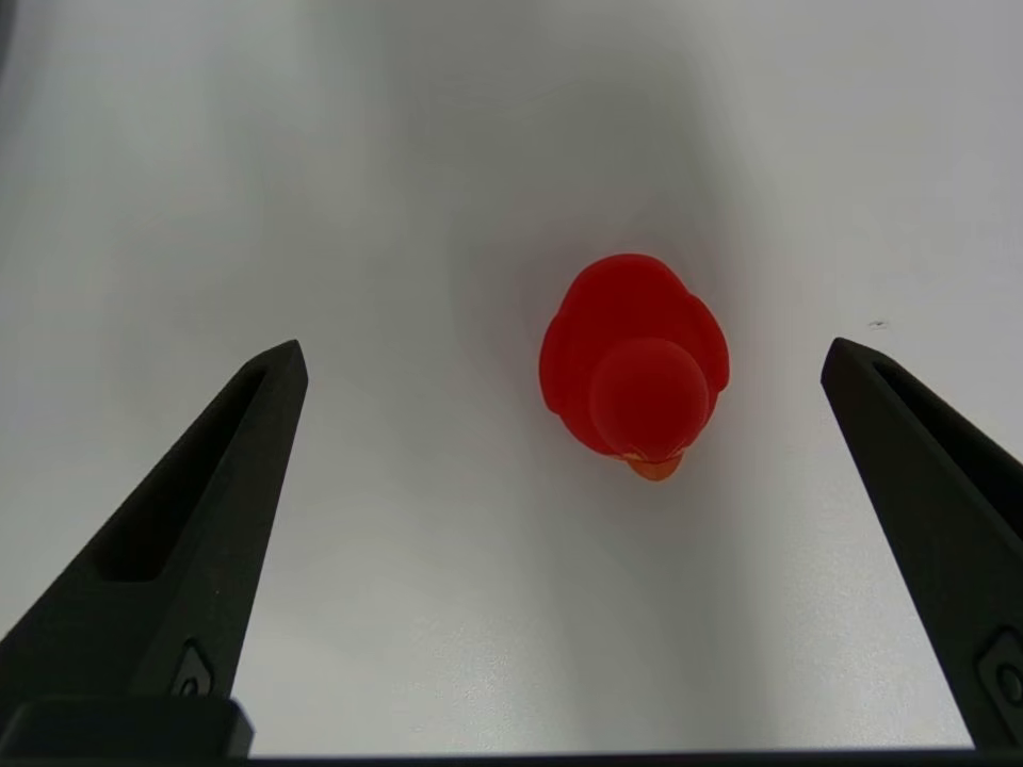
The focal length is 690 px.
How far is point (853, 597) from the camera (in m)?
0.186
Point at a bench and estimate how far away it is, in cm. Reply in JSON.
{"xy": [427, 598], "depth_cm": 19.0}
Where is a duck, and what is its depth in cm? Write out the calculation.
Location: (633, 361)
Edge pixels: (588, 446), (679, 279)
Span in the image = √((679 - 588)² + (446 - 279)²) = 190 px
Physical span ≈ 4.7 cm
Depth = focal length × physical span / span in the image = 690 × 4.7 / 190 = 17.1 cm
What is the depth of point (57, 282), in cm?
19.7
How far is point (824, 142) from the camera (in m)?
0.189
